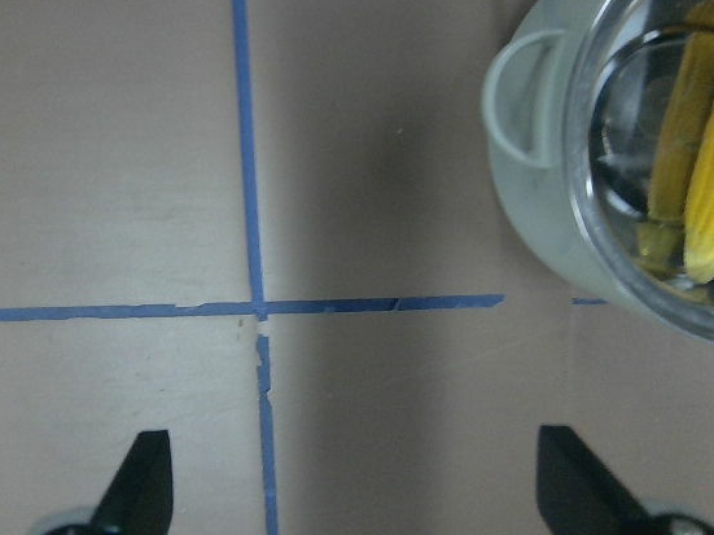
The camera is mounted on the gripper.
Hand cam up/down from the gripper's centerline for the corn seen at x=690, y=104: Up.
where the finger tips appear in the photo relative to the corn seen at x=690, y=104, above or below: Below.
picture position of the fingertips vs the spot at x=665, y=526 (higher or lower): Higher.
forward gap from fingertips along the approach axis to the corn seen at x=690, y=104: 24.0 cm.
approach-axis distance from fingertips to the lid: 24.2 cm.
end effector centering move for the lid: Right 20.3 cm / up 11.6 cm.
